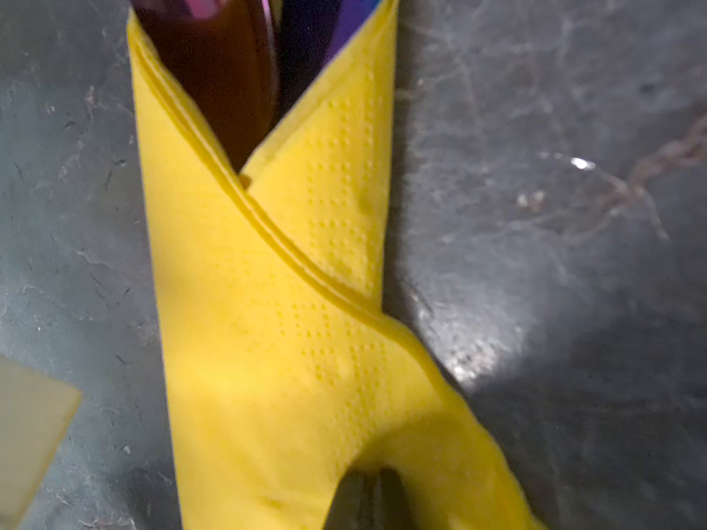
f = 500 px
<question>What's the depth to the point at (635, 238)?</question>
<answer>2.3 inches</answer>
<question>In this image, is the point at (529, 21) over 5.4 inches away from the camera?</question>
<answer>no</answer>
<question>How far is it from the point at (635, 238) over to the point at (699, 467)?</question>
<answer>1.1 inches</answer>
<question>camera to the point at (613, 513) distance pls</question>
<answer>2.8 inches</answer>
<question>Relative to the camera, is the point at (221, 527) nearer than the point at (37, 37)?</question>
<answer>yes</answer>
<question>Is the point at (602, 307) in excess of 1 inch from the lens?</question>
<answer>yes</answer>
